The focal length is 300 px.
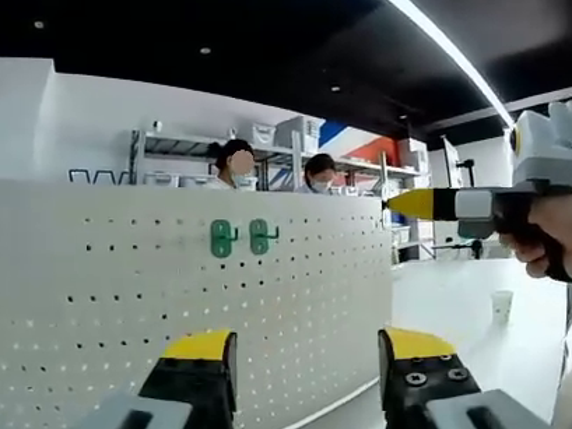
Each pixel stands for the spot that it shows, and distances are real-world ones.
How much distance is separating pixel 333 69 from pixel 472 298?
2.943 m

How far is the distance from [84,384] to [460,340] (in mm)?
776

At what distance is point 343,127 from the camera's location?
170.41 inches

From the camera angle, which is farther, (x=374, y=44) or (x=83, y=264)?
(x=374, y=44)

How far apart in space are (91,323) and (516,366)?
0.705 meters

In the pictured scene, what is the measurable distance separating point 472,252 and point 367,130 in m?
3.112

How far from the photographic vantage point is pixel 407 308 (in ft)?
3.183

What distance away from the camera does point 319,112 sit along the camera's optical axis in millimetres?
3952

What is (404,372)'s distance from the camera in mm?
77

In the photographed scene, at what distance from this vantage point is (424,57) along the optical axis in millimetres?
2858

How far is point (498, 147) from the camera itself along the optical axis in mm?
4473

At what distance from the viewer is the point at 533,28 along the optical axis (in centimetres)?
189.8

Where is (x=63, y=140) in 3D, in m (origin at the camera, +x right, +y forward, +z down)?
(-2.023, 2.056, -0.616)

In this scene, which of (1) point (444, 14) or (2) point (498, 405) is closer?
(2) point (498, 405)

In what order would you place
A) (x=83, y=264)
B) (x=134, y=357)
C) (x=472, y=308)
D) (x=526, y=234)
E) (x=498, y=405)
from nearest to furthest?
(x=498, y=405) → (x=526, y=234) → (x=83, y=264) → (x=134, y=357) → (x=472, y=308)

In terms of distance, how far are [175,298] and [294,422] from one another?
28.2 cm

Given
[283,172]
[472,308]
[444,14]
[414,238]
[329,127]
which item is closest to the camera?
[472,308]

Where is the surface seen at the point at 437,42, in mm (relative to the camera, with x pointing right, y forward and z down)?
(1299, 2006, -1479)

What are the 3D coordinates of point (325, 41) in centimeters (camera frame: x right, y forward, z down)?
(37.6, 260.4, -174.2)

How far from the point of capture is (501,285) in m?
0.997

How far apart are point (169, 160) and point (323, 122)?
7.707 ft

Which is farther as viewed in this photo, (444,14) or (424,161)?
(424,161)

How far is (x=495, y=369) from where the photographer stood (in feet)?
1.391
